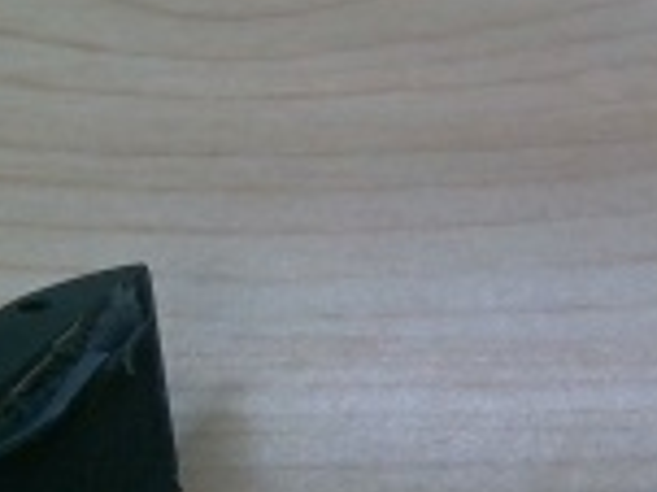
the surface at (58, 485) camera range ... 3.0 in.
closer one (the surface at (106, 141), the surface at (58, 472)) ... The surface at (58, 472).
the surface at (524, 276) z-depth ... 4.1 in.
the surface at (437, 306) distance to camera ... 4.1 in.
camera range to the surface at (411, 185) ... 4.4 in.
the surface at (32, 272) observed depth ... 4.6 in.
